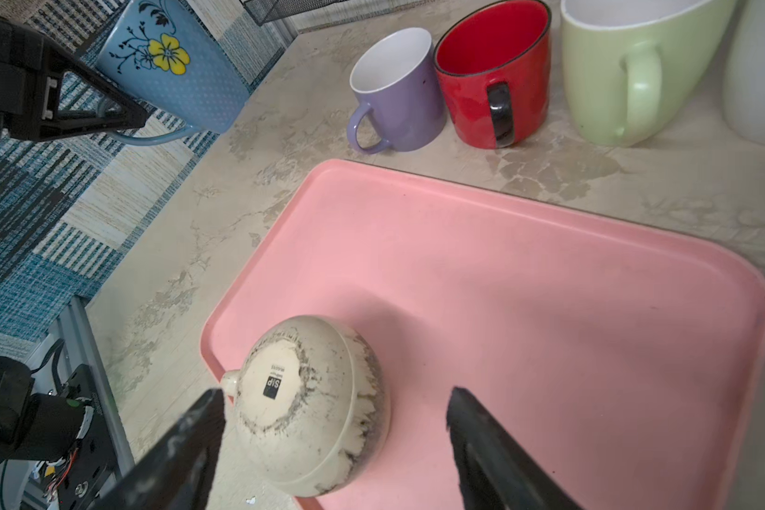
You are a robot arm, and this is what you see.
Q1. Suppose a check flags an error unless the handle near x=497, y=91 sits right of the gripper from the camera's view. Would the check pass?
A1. Yes

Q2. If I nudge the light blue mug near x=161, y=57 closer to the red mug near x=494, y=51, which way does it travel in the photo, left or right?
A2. Right

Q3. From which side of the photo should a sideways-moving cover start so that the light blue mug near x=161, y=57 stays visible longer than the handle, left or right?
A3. Right

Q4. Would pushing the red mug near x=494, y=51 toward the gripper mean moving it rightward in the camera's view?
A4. No

